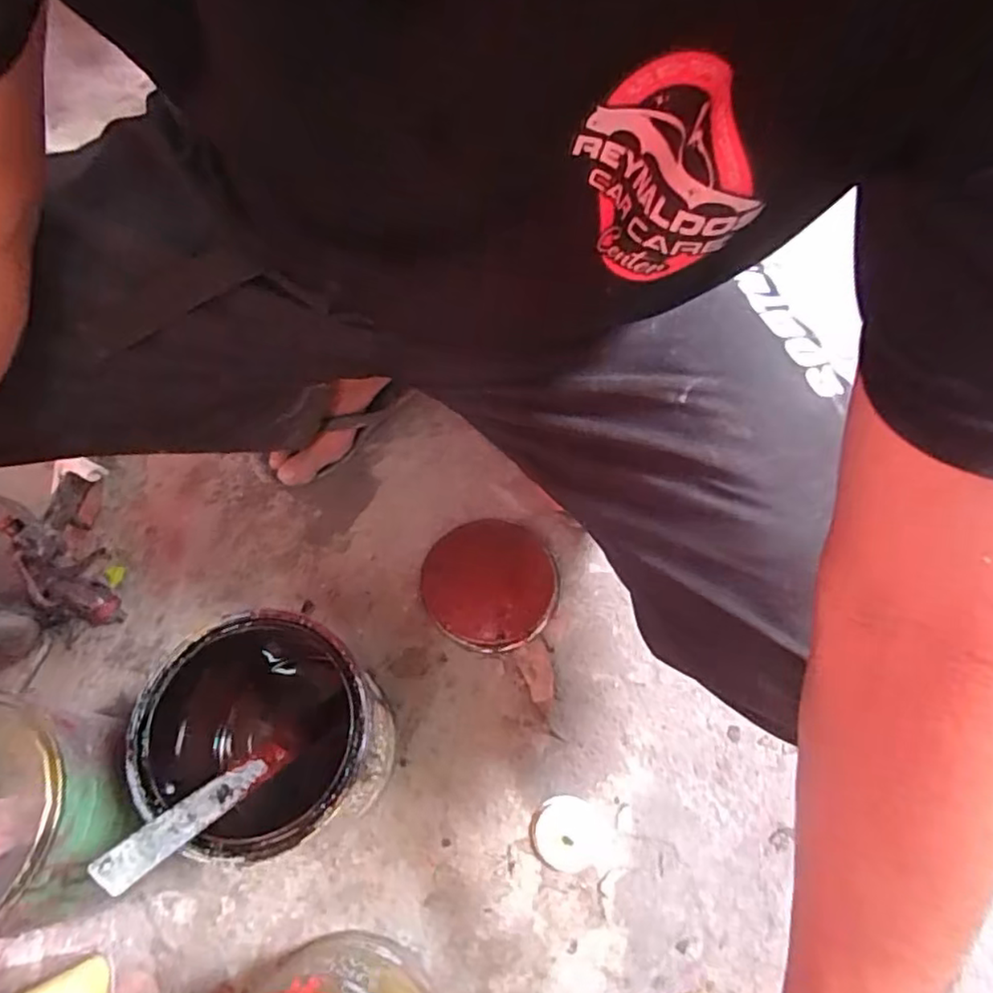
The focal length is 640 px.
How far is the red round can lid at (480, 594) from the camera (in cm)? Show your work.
Edge pixels: (419, 586), (558, 586)
Actual span ~ 15.0 cm
Apparent span = 558 - 419 = 139 px
Depth = focal length * actual span / apparent span = 640 * 15.0 / 139 = 69.1 cm
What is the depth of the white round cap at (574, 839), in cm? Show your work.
Edge pixels: (529, 834), (609, 834)
Actual span ~ 7.6 cm
Apparent span = 609 - 529 = 80 px
Depth = focal length * actual span / apparent span = 640 * 7.6 / 80 = 60.8 cm
